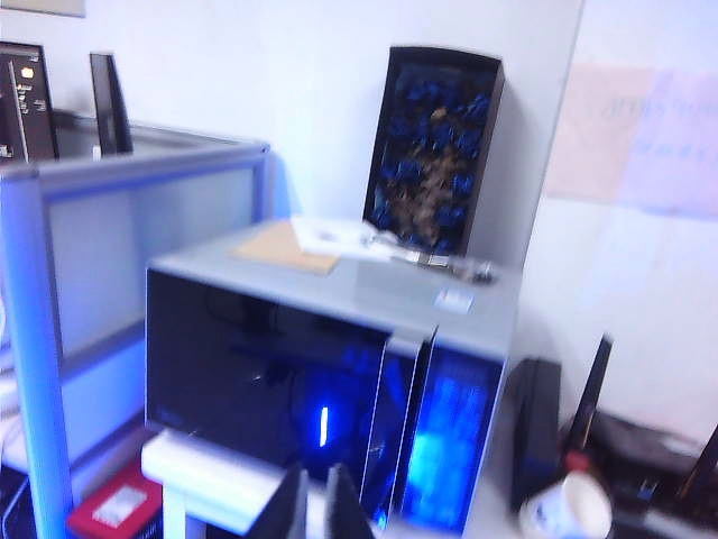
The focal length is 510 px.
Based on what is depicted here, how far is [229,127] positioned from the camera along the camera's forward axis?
3.993ft

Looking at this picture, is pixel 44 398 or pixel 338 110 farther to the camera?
pixel 338 110

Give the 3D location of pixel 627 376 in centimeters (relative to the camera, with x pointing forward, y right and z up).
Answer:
(90.6, 46.3, -19.2)

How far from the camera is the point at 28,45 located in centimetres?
115.8

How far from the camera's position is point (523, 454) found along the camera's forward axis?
2.204ft

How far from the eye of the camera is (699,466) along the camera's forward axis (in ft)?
1.996

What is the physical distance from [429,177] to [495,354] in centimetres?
55.1

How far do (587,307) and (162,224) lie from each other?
2.475 ft

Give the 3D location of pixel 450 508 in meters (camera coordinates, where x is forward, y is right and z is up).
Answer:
(0.585, 0.097, -0.274)

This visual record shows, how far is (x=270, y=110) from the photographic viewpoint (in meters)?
1.171

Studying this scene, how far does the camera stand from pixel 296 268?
686 millimetres

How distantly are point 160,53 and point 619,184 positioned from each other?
1050 mm

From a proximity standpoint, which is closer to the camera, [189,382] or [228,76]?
[189,382]

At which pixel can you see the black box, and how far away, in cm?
(432, 147), 100.4 cm

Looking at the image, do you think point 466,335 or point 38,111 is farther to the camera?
point 38,111

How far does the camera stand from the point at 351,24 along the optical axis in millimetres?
1062

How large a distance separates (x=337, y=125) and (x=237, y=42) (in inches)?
11.67

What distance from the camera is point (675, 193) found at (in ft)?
2.632

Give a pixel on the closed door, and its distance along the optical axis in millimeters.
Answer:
(264, 383), 635 millimeters
